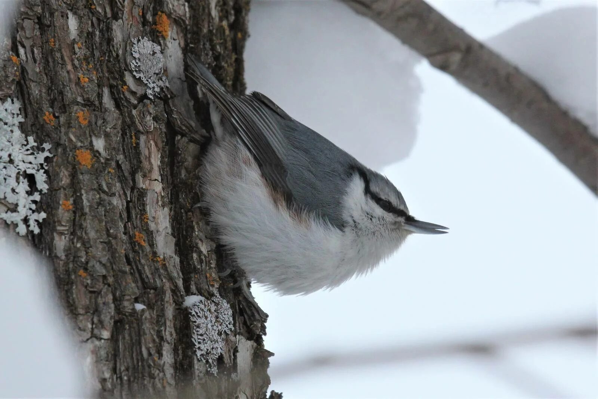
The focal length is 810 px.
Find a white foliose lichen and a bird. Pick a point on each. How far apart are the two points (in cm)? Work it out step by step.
White foliose lichen: at (209, 327), depth ≈ 27.5 cm
Bird: at (293, 196), depth ≈ 30.4 cm
Offset in the image plane ≈ 5.3 cm
Depth offset = 30.4 - 27.5 = 2.9 cm
Distance = sqrt(offset in the image plane^2 + depth offset^2) = sqrt(5.3^2 + 2.9^2) = 6.0 cm
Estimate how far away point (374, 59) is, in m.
0.368
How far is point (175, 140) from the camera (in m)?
0.295
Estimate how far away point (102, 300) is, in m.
0.248
